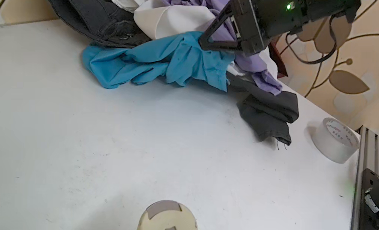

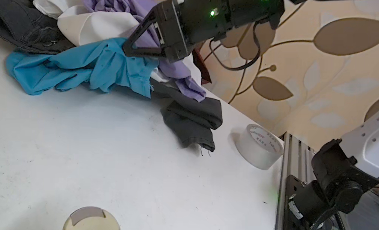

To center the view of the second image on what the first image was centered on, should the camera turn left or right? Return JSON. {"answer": "left"}
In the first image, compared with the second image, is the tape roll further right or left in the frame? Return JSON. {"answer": "right"}
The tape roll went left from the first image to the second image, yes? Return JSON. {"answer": "yes"}
